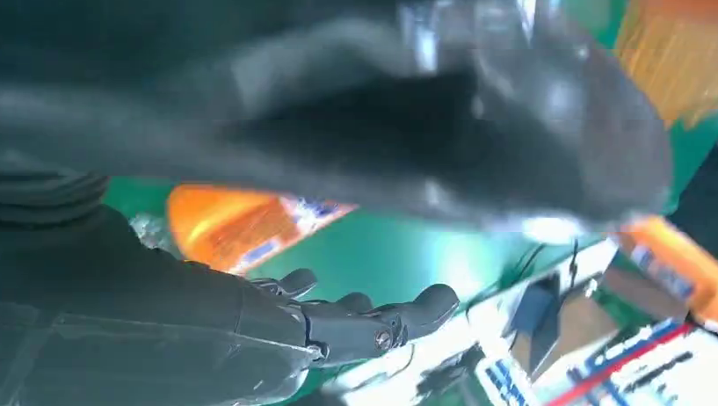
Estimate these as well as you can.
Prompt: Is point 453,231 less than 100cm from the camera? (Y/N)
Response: Y.

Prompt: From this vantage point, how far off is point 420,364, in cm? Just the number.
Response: 84.7

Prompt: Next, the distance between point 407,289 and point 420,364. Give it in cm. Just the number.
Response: 34.4

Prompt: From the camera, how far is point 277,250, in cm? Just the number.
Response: 30.9

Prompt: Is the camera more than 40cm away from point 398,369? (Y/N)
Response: Y.

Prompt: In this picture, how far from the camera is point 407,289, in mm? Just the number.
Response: 596

